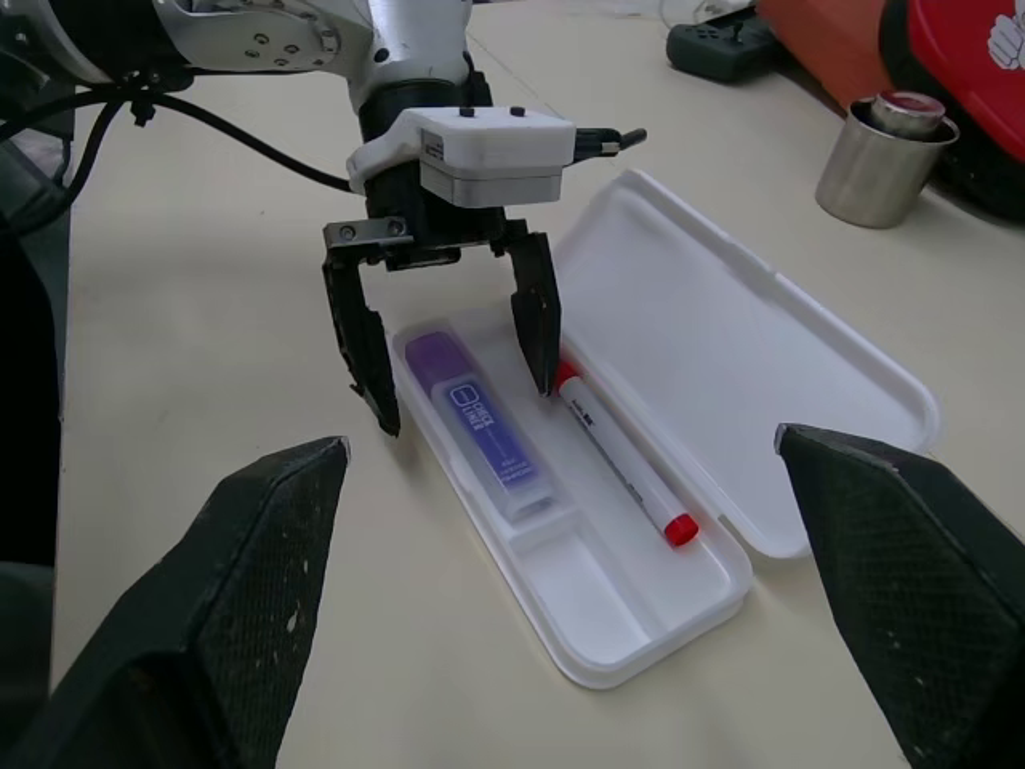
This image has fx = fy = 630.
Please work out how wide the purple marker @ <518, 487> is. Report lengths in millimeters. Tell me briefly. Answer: It's about 24 millimetres across.
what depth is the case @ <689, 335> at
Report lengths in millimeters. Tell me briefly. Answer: Roughly 298 millimetres from the viewpoint.
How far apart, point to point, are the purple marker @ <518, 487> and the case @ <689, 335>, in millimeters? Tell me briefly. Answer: Looks like 109 millimetres.
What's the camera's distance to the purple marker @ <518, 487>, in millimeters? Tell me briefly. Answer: 273 millimetres or so.
